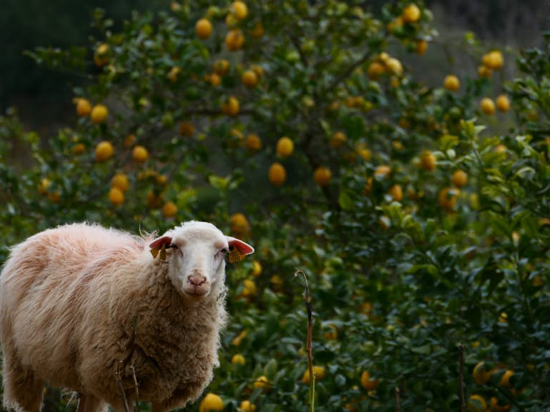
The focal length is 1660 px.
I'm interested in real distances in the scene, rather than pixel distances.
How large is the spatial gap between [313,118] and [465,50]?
138cm

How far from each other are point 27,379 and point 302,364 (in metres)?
2.04

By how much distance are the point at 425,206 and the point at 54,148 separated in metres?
2.80

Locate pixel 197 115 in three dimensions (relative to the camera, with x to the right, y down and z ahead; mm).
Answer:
(-581, -679, 12397)

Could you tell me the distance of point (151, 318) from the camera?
5909 millimetres

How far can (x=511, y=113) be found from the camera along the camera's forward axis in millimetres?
23821

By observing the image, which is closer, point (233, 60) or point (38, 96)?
point (233, 60)

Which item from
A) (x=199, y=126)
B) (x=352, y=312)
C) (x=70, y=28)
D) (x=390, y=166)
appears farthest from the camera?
(x=70, y=28)

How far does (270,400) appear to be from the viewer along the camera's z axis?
325 inches

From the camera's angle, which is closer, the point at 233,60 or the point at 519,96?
the point at 519,96

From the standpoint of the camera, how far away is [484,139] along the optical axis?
25.1 feet

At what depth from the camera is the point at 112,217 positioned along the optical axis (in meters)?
11.6

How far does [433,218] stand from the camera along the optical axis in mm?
9268

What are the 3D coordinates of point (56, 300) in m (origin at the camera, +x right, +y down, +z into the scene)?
(-0.85, 0.37, 6.44)

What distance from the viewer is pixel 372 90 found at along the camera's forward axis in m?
11.7

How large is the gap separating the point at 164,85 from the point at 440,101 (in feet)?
6.54

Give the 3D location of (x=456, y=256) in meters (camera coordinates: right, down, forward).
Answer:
(0.85, 0.24, 7.79)

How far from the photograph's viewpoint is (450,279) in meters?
7.67

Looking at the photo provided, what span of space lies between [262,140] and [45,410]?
500 centimetres

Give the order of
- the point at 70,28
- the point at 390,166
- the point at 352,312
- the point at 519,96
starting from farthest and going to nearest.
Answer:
the point at 70,28 → the point at 390,166 → the point at 352,312 → the point at 519,96

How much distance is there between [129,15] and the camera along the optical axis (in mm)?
30541

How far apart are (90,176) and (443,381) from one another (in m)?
4.35
